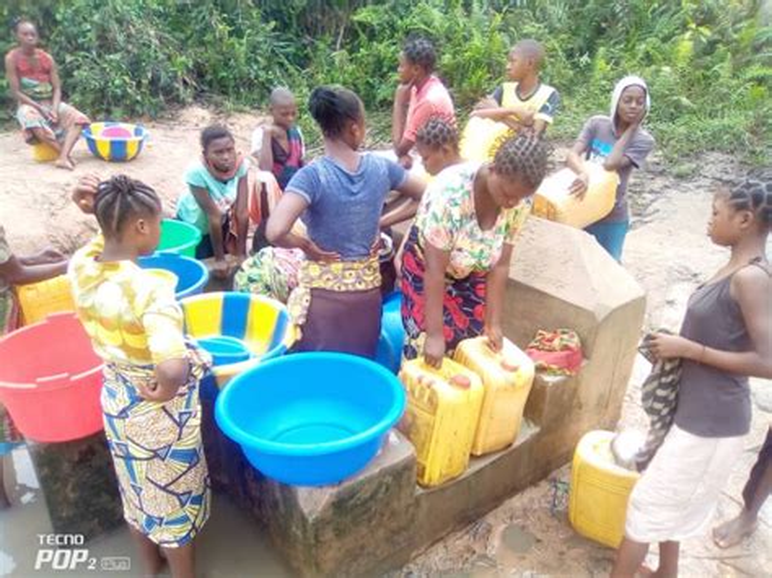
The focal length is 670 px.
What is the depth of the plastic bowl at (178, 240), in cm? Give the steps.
Opposite edges: (160, 233), (200, 241)
Physical size ≈ 24.0 cm
Size in pixels = √((200 - 160)² + (241 - 233)²) = 41 px
Depth = focal length · physical size / size in pixels = 670 · 24.0 / 41 = 392.2 cm
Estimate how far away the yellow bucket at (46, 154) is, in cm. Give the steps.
Opposite edges: (32, 152), (58, 152)
Physical size ≈ 24.9 cm
Size in pixels = 58 - 32 = 26 px
Depth = focal length · physical size / size in pixels = 670 · 24.9 / 26 = 641.7 cm
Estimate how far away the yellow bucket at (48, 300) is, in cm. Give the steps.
Opposite edges: (19, 305), (71, 291)
Physical size ≈ 25.1 cm
Size in pixels = √((71 - 19)² + (305 - 291)²) = 54 px
Depth = focal length · physical size / size in pixels = 670 · 25.1 / 54 = 311.4 cm
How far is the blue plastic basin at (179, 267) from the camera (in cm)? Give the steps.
Opposite edges: (155, 252), (201, 292)
Physical size ≈ 31.7 cm
Size in pixels = √((201 - 155)² + (292 - 252)²) = 61 px
Depth = focal length · physical size / size in pixels = 670 · 31.7 / 61 = 348.2 cm
